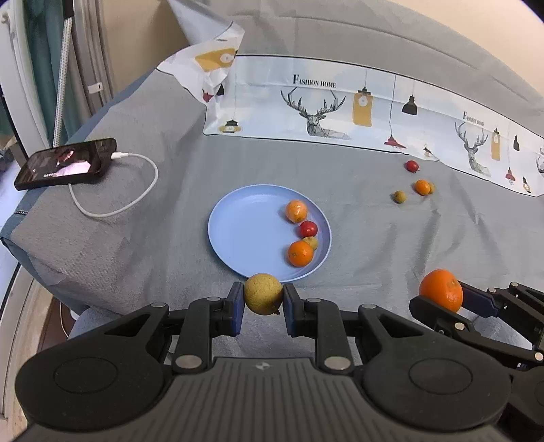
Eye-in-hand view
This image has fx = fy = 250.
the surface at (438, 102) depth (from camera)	61 cm
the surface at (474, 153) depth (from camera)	66 cm
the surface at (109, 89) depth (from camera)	77 cm
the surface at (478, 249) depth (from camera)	43 cm
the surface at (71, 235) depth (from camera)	21 cm
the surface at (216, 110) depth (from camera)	67 cm
